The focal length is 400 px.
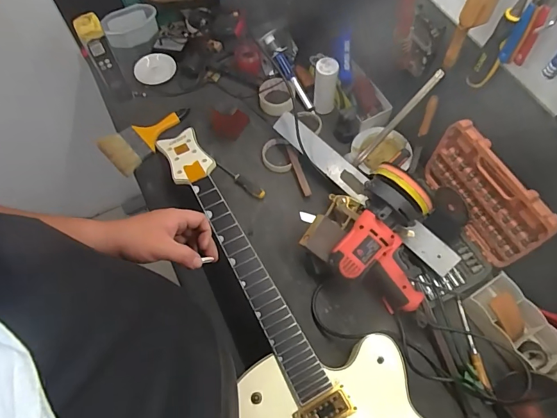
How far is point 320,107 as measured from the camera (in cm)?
97.4

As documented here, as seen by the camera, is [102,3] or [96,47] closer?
[96,47]

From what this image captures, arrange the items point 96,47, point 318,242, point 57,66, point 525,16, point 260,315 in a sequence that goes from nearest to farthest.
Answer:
point 525,16 < point 260,315 < point 318,242 < point 96,47 < point 57,66

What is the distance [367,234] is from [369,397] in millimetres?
266

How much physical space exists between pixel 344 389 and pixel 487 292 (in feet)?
1.136

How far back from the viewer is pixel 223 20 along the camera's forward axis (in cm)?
105.8

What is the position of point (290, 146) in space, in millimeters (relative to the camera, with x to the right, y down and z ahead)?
(28, -144, 926)

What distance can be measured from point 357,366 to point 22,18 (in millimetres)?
1107

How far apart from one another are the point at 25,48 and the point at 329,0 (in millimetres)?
815

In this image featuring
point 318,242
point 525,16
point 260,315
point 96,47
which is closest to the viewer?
point 525,16

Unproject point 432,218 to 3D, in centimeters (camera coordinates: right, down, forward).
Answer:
(32.0, 1.9, 83.5)

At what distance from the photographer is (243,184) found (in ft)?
2.945

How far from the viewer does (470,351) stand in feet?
2.389

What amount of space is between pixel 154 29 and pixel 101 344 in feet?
3.171

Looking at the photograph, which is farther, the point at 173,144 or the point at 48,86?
the point at 48,86

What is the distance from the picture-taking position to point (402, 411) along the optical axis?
60.5 cm

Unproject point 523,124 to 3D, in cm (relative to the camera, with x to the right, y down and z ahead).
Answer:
(38.8, -13.4, 63.5)

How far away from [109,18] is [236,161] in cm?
51.5

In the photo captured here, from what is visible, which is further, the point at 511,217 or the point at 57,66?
the point at 57,66

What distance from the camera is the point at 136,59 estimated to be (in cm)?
107.0

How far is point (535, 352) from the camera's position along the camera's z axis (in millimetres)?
728

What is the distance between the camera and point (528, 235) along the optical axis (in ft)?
2.226

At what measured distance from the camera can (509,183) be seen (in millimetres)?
666
